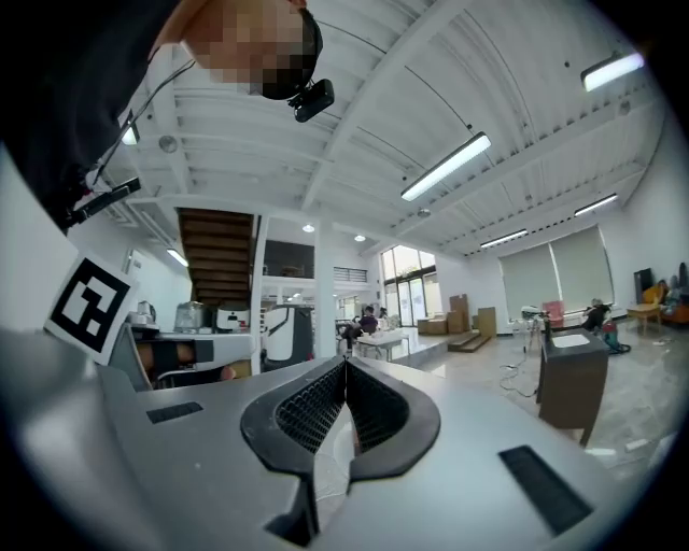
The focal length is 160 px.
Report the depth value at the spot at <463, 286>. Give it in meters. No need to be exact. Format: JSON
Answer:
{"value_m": 4.70}
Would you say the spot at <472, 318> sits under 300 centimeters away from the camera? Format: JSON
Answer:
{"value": false}
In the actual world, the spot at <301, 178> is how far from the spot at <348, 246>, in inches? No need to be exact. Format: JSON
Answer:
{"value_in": 216}
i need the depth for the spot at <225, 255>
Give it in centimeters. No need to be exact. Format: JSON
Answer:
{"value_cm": 250}
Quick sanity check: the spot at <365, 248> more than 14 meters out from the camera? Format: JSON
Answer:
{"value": false}
